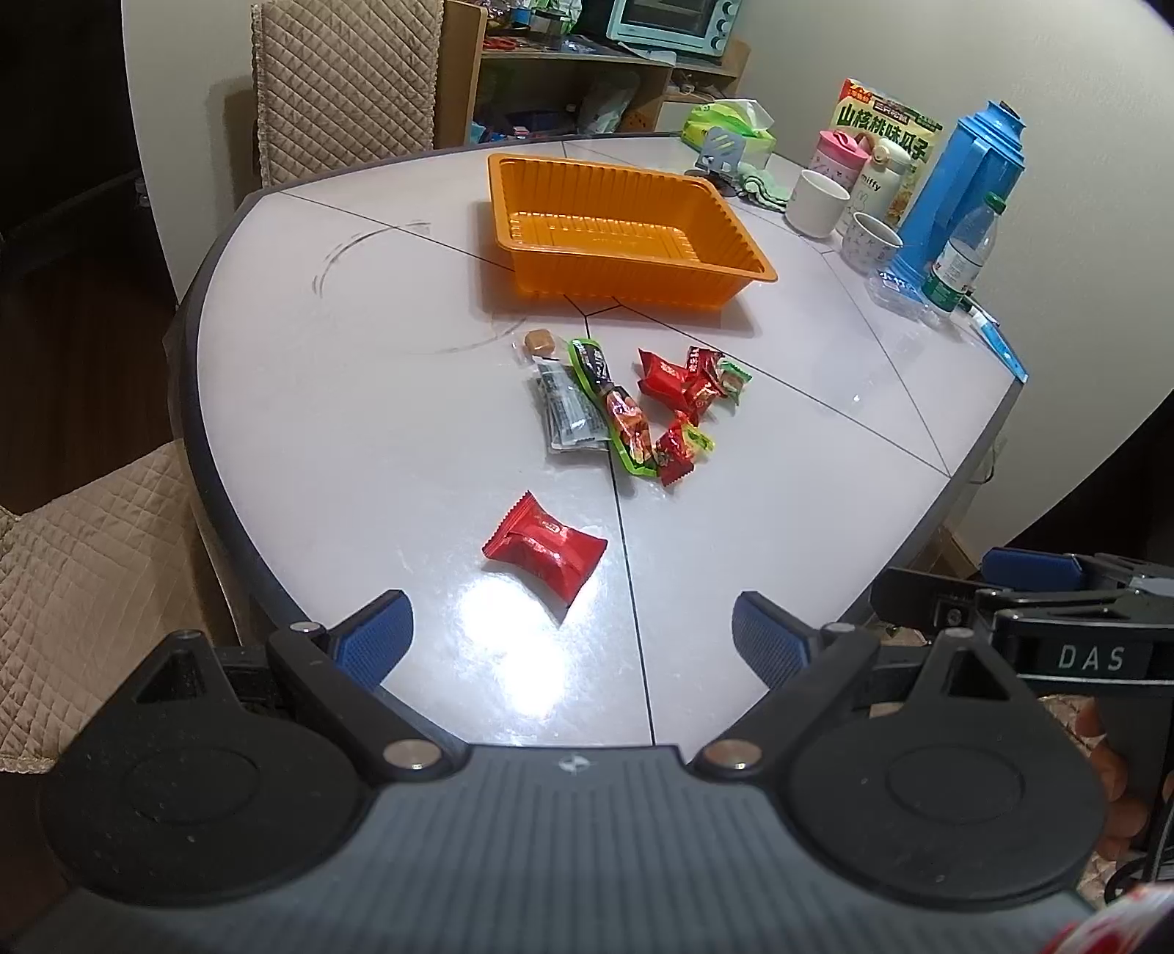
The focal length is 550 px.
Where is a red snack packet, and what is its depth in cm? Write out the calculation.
Pixel: (560, 555)
Endpoints: (502, 521), (588, 576)
Size in pixels = sqrt((588 - 502)^2 + (576 - 521)^2) = 102 px
Actual size: about 6.3 cm
Distance = focal length * actual size / size in pixels = 550 * 6.3 / 102 = 34.0 cm
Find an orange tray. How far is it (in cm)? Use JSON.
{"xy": [596, 230], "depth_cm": 59.9}
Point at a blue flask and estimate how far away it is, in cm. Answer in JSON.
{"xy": [980, 160], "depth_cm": 51.2}
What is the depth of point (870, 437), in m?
0.49
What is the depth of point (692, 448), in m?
0.41
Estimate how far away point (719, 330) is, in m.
0.53
